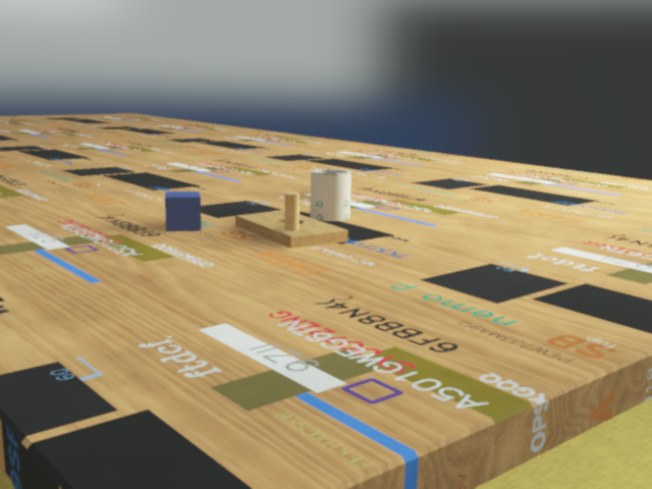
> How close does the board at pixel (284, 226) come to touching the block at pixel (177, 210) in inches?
Approx. 1.3 inches.
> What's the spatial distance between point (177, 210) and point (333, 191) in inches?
Approx. 5.9 inches.
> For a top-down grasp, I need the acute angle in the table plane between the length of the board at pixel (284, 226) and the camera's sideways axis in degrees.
Approx. 57°.
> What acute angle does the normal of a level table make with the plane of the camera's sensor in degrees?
Approx. 13°.
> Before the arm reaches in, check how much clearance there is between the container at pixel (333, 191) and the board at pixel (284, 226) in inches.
Approx. 1.0 inches.
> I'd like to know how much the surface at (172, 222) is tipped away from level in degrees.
Approx. 90°.
